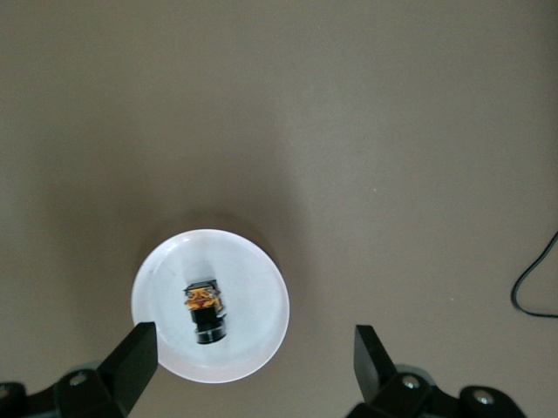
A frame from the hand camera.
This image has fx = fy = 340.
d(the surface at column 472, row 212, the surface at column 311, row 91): 9.1 in
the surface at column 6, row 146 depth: 15.7 in
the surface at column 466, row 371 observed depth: 16.0 in
